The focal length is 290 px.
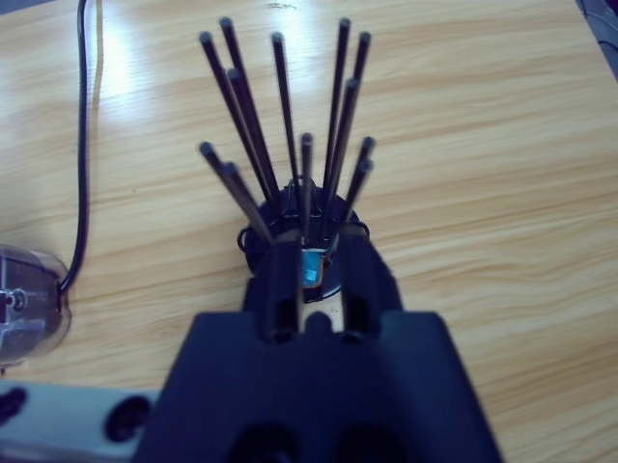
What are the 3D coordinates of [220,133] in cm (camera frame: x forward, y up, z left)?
(29.4, 11.5, 9.8)

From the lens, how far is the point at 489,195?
289 mm

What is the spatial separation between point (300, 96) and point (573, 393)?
38.8 centimetres

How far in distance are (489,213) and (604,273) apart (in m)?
0.128

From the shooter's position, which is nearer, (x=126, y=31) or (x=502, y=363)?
(x=502, y=363)

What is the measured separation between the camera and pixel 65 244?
0.266m

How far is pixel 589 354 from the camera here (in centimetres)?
26.0

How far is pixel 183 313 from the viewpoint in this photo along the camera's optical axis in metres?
0.257

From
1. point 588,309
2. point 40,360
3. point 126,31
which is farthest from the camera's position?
point 126,31

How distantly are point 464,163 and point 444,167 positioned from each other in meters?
0.022

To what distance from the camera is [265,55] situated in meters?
0.313

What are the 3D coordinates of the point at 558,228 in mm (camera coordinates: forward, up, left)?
(284, 17, -242)

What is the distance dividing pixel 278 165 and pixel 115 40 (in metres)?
0.241

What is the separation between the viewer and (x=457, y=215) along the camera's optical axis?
284 mm

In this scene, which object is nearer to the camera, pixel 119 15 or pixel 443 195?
pixel 443 195

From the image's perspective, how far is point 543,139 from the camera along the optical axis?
0.303m

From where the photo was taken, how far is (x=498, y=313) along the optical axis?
26.6cm

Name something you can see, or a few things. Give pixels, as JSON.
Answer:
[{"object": "blue capsule", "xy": [311, 267]}]
